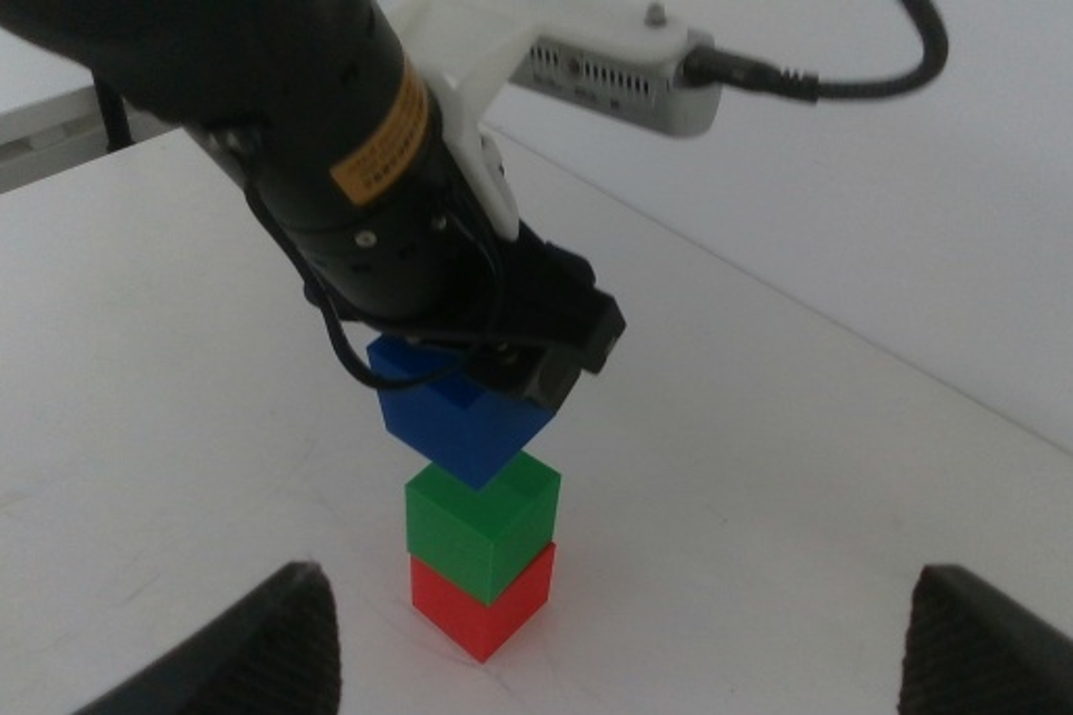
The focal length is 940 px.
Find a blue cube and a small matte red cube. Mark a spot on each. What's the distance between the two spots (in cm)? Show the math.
Blue cube: pixel (467, 426), depth ≈ 34.5 cm
Small matte red cube: pixel (478, 626), depth ≈ 45.9 cm
Offset in the image plane ≈ 10.4 cm
Depth offset = 45.9 - 34.5 = 11.4 cm
Distance = √(offset in the image plane² + depth offset²) = √(10.4² + 11.4²) = 15.4 cm
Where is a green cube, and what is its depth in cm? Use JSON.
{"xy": [478, 530], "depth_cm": 40.6}
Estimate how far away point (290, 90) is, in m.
0.206
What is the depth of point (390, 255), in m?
0.263
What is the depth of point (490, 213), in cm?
27.7
